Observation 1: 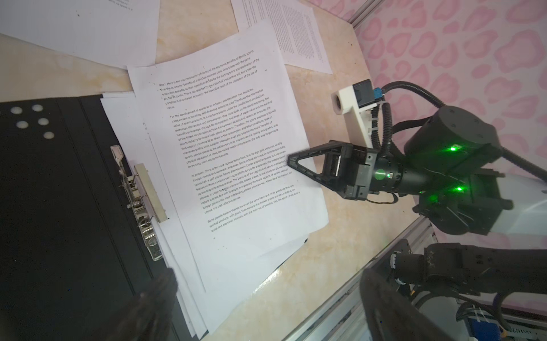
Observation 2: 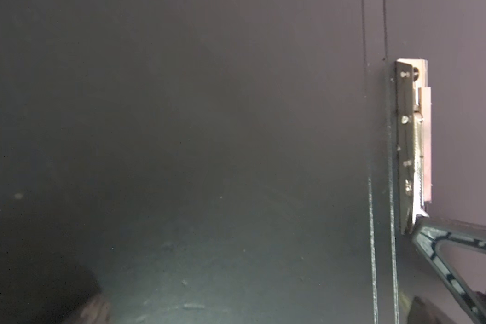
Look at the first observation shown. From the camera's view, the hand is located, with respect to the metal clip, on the right.
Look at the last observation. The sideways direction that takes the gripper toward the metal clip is right.
